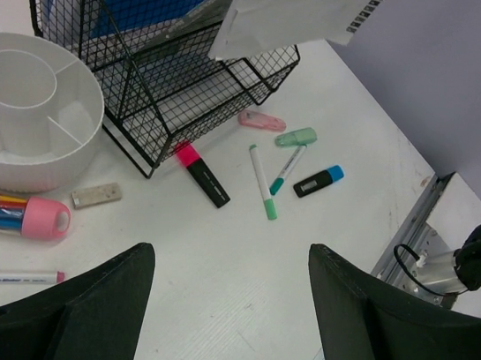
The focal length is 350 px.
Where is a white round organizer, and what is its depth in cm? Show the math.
Pixel: (33, 105)
Opposite edges: (31, 37), (31, 191)
Span in pixels = 191 - 37 = 154 px
Real span ≈ 15.9 cm
Distance = focal length * real span / span in pixels = 350 * 15.9 / 154 = 36.1 cm
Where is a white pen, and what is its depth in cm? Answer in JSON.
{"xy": [299, 151], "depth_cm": 58.5}
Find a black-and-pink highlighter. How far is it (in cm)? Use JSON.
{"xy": [190, 157], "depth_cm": 47.6}
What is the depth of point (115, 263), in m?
0.115
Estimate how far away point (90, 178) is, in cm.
42.0
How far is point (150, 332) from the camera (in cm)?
39.2
